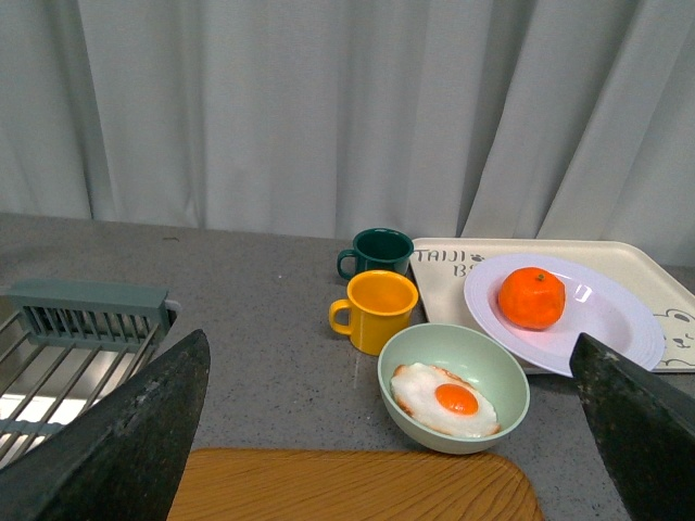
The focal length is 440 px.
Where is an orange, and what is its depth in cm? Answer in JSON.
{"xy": [532, 293], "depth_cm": 49.3}
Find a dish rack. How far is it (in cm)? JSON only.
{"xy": [76, 337], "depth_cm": 54.4}
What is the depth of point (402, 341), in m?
0.428
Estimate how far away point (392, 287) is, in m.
0.491
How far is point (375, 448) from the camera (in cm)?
38.0
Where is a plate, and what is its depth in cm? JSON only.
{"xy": [602, 309], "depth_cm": 55.8}
